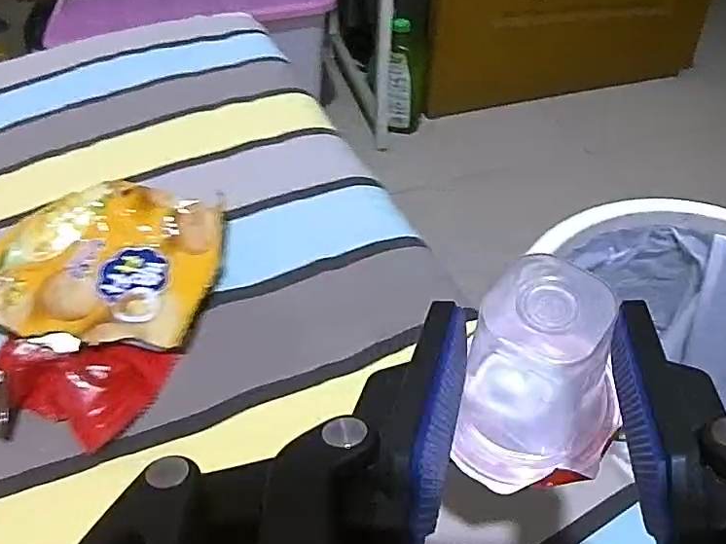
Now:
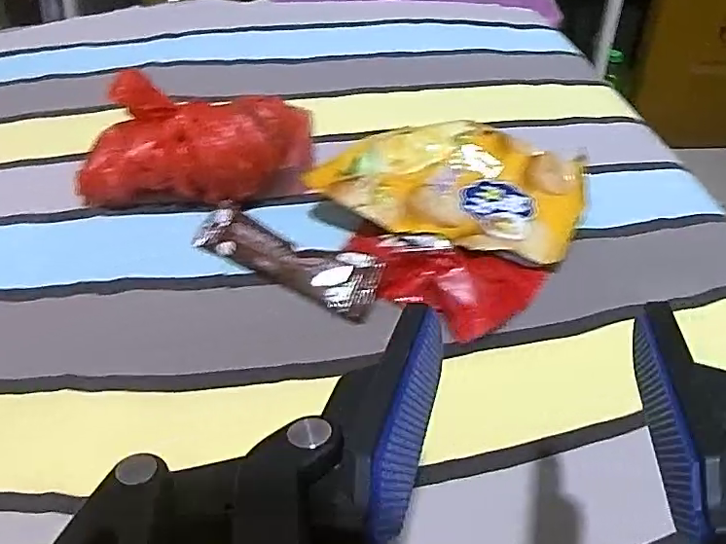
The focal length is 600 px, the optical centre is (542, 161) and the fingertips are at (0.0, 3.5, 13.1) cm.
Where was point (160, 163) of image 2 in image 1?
out of view
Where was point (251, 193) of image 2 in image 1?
out of view
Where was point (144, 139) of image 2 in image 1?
out of view
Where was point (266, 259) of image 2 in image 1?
out of view
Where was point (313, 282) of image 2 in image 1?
out of view
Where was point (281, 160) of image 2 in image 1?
out of view
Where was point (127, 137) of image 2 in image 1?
out of view
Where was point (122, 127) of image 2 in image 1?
out of view
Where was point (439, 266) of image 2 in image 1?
[65, 368]
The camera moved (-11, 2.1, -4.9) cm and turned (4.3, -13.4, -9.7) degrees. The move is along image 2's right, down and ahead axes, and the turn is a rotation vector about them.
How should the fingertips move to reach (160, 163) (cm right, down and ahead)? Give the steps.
In image 1: out of view, so can't triangulate
Depth ≈ 23.6 cm
Right of the camera ≈ -17.6 cm
Down from the camera ≈ 0.1 cm
Offset = (right, down, depth) − fingertips = (-17.6, 0.1, 23.6) − (0.0, 3.5, 13.1) = (-17.6, -3.4, 10.5) cm
Between the fingers? no
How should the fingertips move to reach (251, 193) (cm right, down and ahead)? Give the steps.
In image 1: out of view, so can't triangulate
Depth ≈ 26.0 cm
Right of the camera ≈ -13.8 cm
Down from the camera ≈ 1.5 cm
Offset = (right, down, depth) − fingertips = (-13.8, 1.5, 26.0) − (0.0, 3.5, 13.1) = (-13.8, -2.0, 12.9) cm
Between the fingers? no
